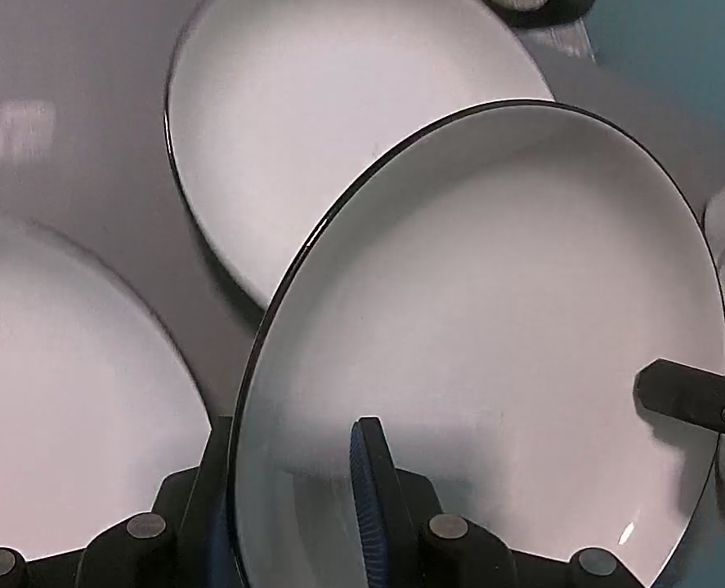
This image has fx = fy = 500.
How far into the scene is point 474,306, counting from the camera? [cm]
13.7

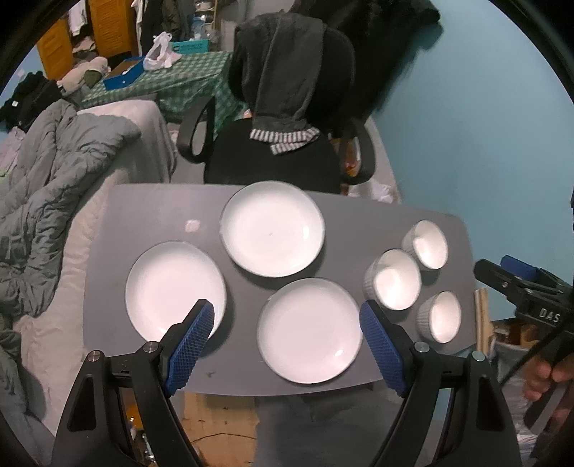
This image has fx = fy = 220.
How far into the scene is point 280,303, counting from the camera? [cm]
33.8

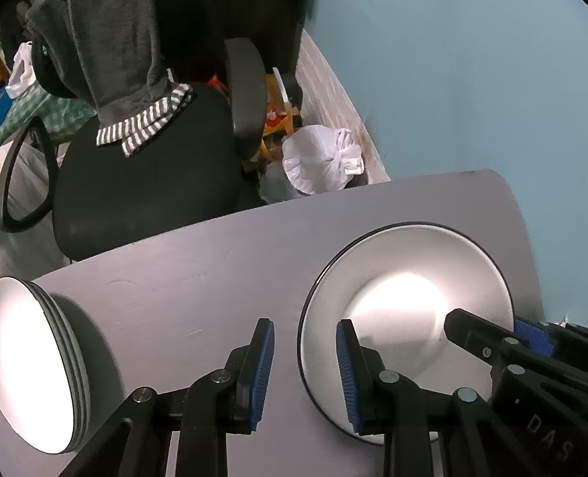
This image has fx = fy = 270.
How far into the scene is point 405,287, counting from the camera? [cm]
14.9

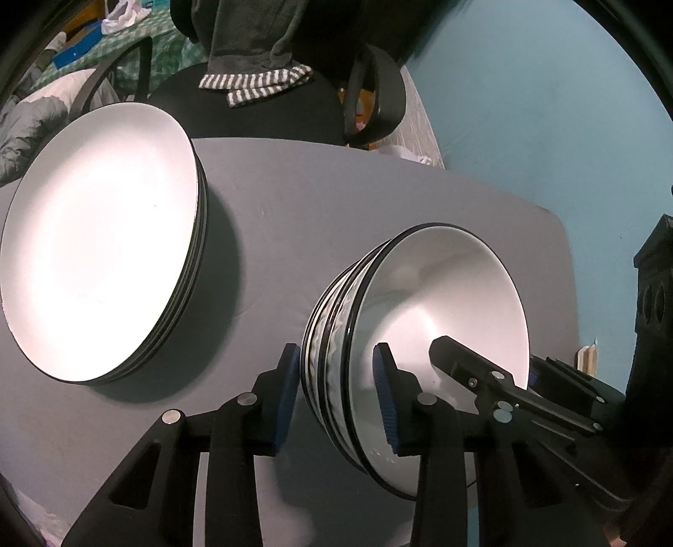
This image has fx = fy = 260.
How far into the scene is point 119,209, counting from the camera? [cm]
12.2

